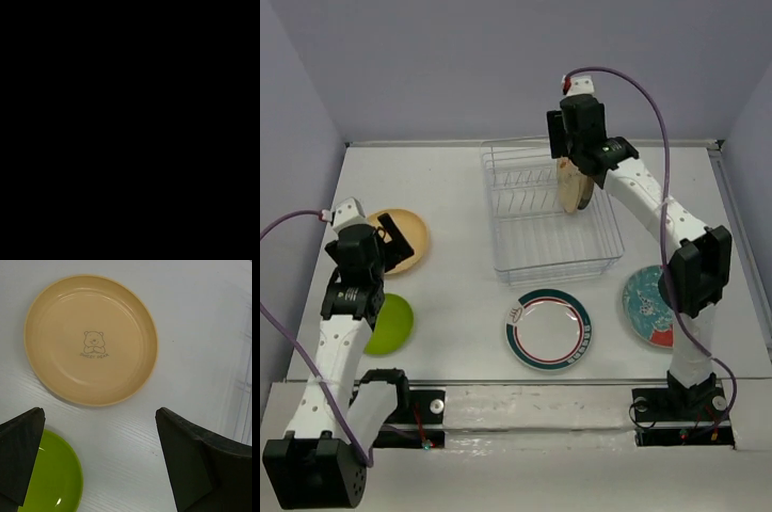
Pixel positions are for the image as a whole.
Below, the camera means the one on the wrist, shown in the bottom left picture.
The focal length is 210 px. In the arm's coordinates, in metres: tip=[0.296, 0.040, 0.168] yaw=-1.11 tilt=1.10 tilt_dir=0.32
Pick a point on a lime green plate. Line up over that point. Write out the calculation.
Lime green plate: at (51, 475)
Where the gripper would land: (76, 419)
Error right in the image ≈ -0.032 m
Error up in the image ≈ -0.074 m
Image right, in the arm's axes = (cos(yaw), sin(yaw)) = (cos(-1.11), sin(-1.11)) = (0.445, -0.896)
Image up, in the arm's axes = (-sin(yaw), cos(yaw)) = (0.896, 0.445)
Move = error right * image right + error up * image up = -0.032 * (0.445, -0.896) + (-0.074) * (0.896, 0.445) = (-0.081, -0.004) m
Goal = tip + move = (0.296, 0.040) + (-0.081, -0.004) = (0.215, 0.036) m
Distance to move = sqrt((-0.081)^2 + (-0.004)^2) = 0.081 m
Lined up to begin with (within 0.02 m)? 0.081 >= 0.02, so no
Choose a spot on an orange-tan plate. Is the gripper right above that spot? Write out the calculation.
Orange-tan plate: at (91, 347)
Where the gripper would land: (76, 419)
Error right in the image ≈ 0.020 m
Error up in the image ≈ 0.110 m
Image right, in the arm's axes = (cos(yaw), sin(yaw)) = (cos(-1.11), sin(-1.11)) = (0.445, -0.896)
Image up, in the arm's axes = (-sin(yaw), cos(yaw)) = (0.896, 0.445)
Move = error right * image right + error up * image up = 0.020 * (0.445, -0.896) + 0.110 * (0.896, 0.445) = (0.107, 0.031) m
Goal = tip + move = (0.296, 0.040) + (0.107, 0.031) = (0.403, 0.071) m
Distance to move = sqrt(0.107^2 + 0.031^2) = 0.111 m
Lined up (within 0.02 m)? 0.111 >= 0.02, so no
